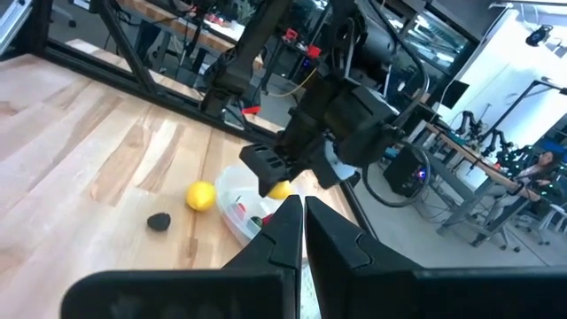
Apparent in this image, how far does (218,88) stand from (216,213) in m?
0.310

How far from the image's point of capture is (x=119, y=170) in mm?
415

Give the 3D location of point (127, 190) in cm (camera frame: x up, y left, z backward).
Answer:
(-4.4, 21.0, -39.1)

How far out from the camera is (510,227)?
13.254ft

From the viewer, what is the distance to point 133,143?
1.573 ft

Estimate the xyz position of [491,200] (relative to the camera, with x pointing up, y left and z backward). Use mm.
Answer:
(-507, -2516, -3431)

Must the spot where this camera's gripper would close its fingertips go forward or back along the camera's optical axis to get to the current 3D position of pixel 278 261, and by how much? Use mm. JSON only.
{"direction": "back", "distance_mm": 48}

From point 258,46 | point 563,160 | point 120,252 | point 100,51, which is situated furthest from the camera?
point 563,160

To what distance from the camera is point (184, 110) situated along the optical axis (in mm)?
643

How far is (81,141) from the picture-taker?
0.424m

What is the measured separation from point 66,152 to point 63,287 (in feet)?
0.675

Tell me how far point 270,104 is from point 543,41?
13.559ft

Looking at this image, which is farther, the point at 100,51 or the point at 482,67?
the point at 482,67

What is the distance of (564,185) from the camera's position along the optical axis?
3.146 m

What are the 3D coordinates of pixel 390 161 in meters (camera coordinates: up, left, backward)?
(-0.046, -1.563, -4.152)

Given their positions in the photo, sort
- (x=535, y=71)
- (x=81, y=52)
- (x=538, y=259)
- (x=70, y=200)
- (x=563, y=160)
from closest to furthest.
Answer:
1. (x=70, y=200)
2. (x=81, y=52)
3. (x=563, y=160)
4. (x=538, y=259)
5. (x=535, y=71)

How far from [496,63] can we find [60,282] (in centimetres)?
572.8

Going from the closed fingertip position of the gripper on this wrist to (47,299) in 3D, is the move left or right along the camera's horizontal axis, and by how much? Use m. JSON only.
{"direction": "left", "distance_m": 0.214}

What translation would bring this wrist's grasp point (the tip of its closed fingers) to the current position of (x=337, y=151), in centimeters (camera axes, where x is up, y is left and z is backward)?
(2.7, -5.2, -22.0)

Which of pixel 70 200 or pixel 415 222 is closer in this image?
pixel 70 200

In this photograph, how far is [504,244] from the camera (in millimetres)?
3743

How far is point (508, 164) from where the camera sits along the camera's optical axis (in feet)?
10.367

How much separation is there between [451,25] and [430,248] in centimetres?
361.3

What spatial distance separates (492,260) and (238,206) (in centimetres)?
392.6

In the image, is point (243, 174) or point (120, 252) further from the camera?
point (243, 174)

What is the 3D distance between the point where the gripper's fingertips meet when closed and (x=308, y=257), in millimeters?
19

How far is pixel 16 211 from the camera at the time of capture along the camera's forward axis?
0.296 meters
